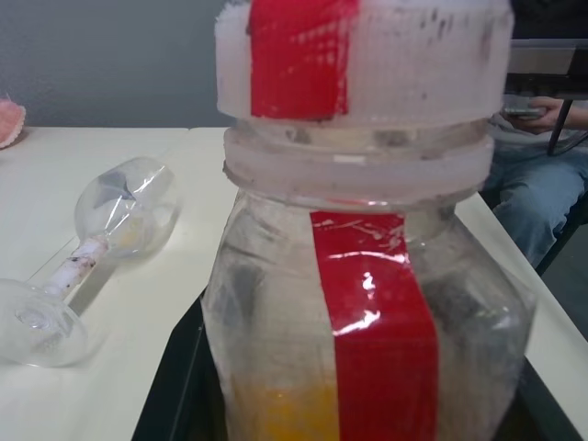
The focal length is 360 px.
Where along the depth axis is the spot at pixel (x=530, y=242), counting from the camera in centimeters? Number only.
84.5
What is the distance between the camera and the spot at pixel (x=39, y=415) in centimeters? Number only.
18.9
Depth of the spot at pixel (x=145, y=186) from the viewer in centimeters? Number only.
30.7
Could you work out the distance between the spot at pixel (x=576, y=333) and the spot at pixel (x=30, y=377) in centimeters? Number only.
34.6
